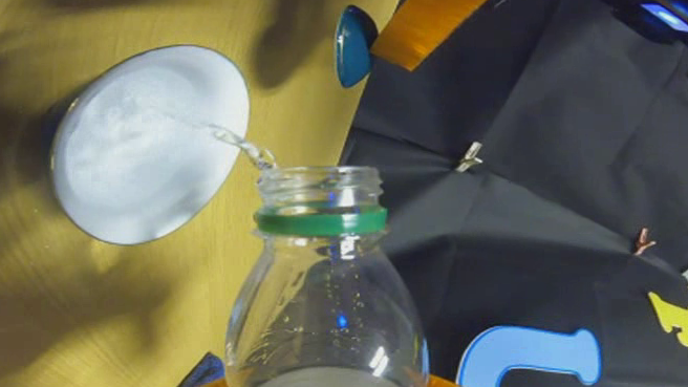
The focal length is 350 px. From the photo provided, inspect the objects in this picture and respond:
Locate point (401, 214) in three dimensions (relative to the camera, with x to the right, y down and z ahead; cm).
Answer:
(16.8, 6.7, 97.5)

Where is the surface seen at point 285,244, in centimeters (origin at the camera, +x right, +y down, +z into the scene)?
(-1.6, 1.6, 8.9)

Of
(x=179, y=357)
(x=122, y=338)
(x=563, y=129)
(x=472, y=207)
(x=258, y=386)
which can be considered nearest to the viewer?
(x=258, y=386)

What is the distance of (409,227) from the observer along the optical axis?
0.964m

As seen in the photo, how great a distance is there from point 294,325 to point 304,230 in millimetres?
30

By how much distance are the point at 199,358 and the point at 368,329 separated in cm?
30.7

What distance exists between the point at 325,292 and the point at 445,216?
94.5 centimetres

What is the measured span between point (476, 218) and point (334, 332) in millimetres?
955

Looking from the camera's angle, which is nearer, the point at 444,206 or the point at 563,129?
the point at 563,129

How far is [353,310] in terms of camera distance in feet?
0.279

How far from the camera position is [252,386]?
8.1 cm

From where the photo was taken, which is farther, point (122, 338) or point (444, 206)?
point (444, 206)

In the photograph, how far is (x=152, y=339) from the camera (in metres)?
0.203

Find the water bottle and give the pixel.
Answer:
[326, 334]

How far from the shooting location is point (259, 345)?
0.084 m

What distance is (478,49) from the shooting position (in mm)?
762

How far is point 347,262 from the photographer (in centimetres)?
8.9

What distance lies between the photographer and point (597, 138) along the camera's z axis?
1.830ft
